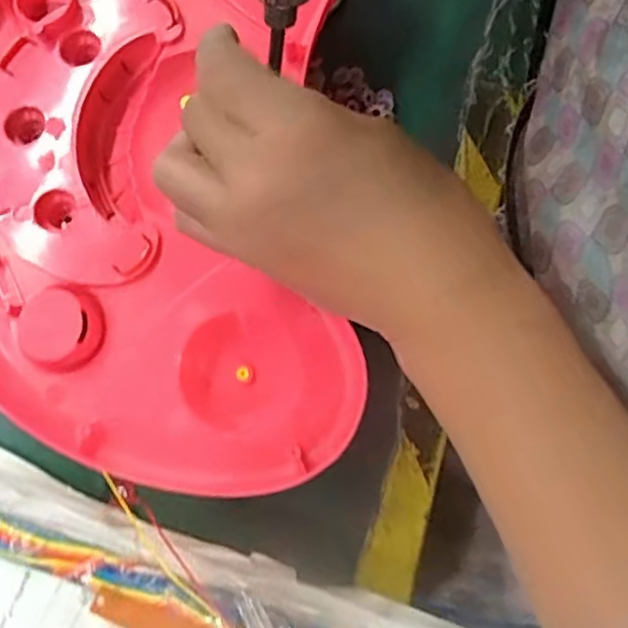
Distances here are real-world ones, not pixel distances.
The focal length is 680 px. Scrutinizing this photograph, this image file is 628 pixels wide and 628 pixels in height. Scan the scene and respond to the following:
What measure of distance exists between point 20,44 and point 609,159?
296 mm

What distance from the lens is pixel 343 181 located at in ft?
0.718

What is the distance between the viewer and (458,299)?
22.7 cm

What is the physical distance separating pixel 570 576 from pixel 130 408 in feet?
0.637

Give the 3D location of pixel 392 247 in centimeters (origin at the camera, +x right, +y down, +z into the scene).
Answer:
(2.5, -2.3, 22.5)

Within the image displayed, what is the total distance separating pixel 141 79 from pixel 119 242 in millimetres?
99

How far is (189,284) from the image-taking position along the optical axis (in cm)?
32.6

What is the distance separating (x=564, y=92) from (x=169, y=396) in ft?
0.714

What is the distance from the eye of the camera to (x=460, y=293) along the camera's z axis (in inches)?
8.91

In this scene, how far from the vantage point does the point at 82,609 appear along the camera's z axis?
12.72 inches

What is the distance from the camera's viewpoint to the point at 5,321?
329 millimetres

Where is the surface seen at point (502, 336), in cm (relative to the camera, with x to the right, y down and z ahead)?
(6.0, 0.6, 22.7)

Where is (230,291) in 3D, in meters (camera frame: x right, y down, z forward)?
(-0.041, -0.012, 0.323)

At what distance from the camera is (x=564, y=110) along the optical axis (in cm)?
27.1

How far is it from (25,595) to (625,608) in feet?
0.835

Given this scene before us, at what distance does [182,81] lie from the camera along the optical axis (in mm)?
352

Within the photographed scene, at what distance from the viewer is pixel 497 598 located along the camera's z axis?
0.413 meters

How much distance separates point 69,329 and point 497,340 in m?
0.193
